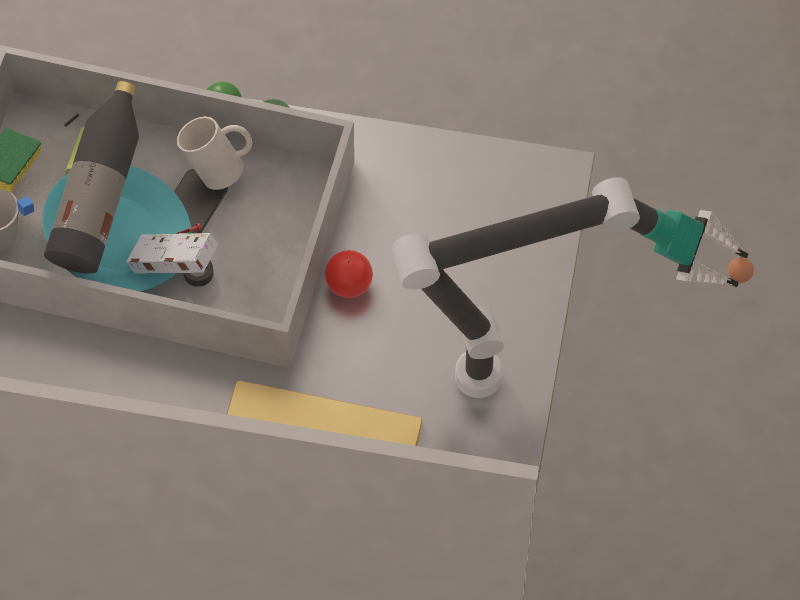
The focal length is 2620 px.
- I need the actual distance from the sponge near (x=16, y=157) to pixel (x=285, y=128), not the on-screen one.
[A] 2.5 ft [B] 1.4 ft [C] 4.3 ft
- [B] 1.4 ft
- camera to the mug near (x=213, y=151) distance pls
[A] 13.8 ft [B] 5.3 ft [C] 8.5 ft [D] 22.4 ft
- [A] 13.8 ft
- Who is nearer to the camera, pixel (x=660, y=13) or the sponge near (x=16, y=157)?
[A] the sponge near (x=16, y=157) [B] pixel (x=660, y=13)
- [A] the sponge near (x=16, y=157)
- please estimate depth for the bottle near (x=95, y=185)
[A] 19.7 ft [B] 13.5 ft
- [B] 13.5 ft
